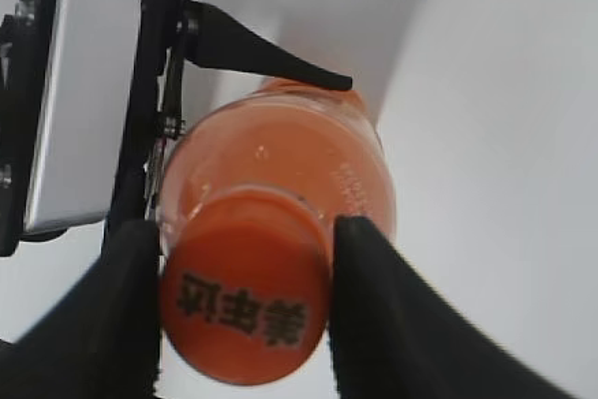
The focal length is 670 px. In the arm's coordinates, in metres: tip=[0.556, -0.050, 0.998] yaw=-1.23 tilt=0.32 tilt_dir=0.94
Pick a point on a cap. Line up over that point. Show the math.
Cap: pixel (245, 301)
Where the gripper would land: (249, 271)
Gap right in the picture ≈ 0.001 m
Gap up in the picture ≈ -0.001 m
Picture right, in the arm's axes = (cos(yaw), sin(yaw)) = (cos(-1.23), sin(-1.23)) = (0.334, -0.942)
Picture up, in the arm's axes = (-sin(yaw), cos(yaw)) = (0.942, 0.334)
Move = gap right * picture right + gap up * picture up = 0.001 * (0.334, -0.942) + (-0.001) * (0.942, 0.334) = (-0.001, -0.001) m
Target = tip + move = (0.556, -0.050) + (-0.001, -0.001) = (0.555, -0.051) m
Distance to move = sqrt((-0.001)^2 + (-0.001)^2) = 0.001 m
Lined up before the move (within 0.02 m)? 0.001 < 0.02, so yes
